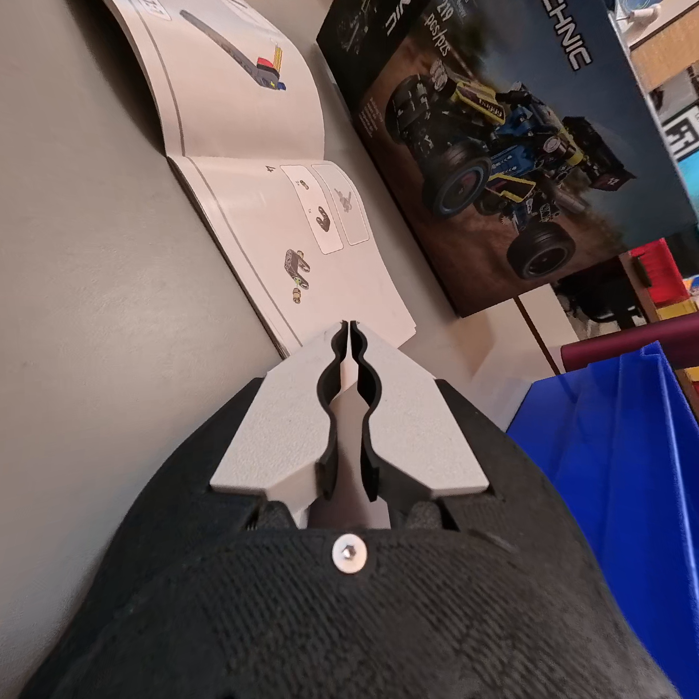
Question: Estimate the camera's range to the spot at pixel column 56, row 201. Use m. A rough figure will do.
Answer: Around 0.10 m.

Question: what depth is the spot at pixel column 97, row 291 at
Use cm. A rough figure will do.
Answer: Roughly 10 cm.

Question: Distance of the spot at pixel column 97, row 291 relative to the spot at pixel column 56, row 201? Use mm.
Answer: Roughly 35 mm in a straight line.

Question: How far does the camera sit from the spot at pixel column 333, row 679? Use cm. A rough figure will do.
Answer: Around 4 cm.

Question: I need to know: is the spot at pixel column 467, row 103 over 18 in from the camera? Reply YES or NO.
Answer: NO

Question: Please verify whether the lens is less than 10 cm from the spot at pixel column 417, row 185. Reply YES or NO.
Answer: NO

